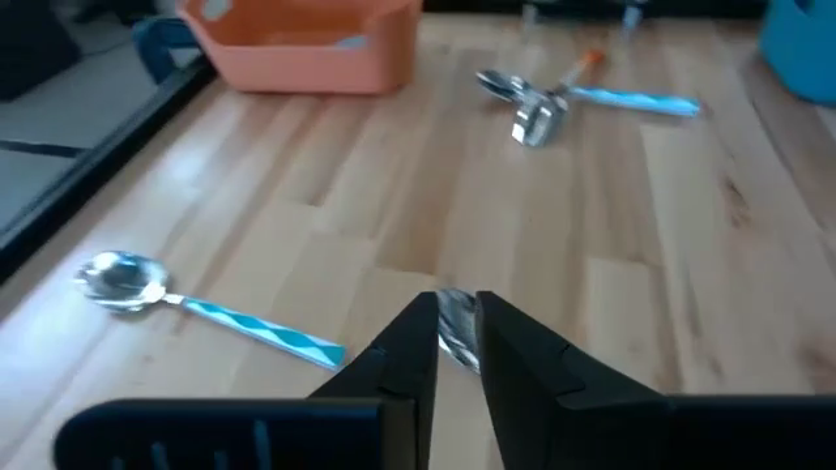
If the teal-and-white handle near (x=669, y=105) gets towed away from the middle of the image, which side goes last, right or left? left
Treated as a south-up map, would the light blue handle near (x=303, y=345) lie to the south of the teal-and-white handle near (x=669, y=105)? no
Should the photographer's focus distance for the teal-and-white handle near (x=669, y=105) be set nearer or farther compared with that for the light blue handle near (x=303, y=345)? farther
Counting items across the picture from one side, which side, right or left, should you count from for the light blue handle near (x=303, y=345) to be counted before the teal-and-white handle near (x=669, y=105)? left
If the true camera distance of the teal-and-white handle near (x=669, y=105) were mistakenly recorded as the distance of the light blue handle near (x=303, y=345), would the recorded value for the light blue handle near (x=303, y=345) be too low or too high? too high
